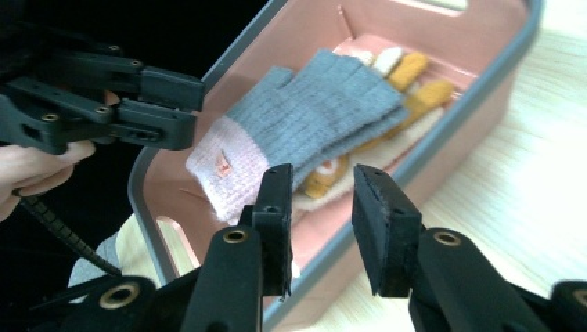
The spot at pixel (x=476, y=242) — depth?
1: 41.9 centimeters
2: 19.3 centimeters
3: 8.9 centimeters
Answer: 2
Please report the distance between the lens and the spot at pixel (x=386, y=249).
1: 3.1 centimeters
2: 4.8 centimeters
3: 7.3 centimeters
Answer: 3
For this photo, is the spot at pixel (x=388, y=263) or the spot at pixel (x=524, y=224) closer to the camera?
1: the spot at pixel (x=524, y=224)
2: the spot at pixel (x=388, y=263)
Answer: 2
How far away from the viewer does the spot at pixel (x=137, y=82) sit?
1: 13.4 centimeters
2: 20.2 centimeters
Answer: 2
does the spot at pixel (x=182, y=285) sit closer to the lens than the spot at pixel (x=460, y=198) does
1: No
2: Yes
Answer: 2
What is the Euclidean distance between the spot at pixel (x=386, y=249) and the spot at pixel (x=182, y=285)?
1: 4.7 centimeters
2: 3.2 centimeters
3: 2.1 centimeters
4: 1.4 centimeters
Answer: 1
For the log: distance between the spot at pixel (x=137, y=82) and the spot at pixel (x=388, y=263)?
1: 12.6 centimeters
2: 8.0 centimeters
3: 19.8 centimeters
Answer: 3
